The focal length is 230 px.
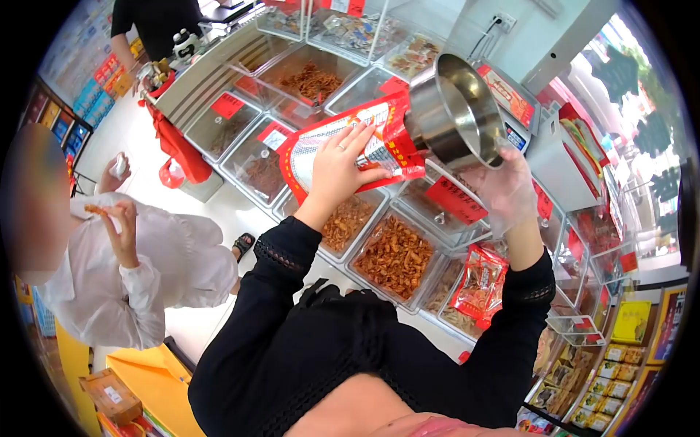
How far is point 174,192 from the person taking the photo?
3.222 feet

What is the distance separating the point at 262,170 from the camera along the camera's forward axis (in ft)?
2.972

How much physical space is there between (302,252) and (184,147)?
2.962 ft

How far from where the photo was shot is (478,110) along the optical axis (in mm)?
271

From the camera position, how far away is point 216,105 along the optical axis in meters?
0.781

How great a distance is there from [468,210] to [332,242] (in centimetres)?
50.3

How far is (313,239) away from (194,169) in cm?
97.3

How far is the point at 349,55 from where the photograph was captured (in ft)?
2.182

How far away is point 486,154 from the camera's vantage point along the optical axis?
283 millimetres

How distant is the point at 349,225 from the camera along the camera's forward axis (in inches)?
34.89

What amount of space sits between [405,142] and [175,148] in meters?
1.057

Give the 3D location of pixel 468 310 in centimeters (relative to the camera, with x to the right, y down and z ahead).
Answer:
(39.2, 32.3, 63.8)

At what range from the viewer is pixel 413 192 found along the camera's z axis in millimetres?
812

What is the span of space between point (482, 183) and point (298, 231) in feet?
0.919

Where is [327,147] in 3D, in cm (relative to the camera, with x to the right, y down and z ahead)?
(-3.8, -10.3, 33.6)

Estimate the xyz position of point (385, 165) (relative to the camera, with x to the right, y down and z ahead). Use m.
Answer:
(0.049, -0.074, 0.330)

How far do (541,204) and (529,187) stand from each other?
1.913ft

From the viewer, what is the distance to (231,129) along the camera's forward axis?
96.4cm
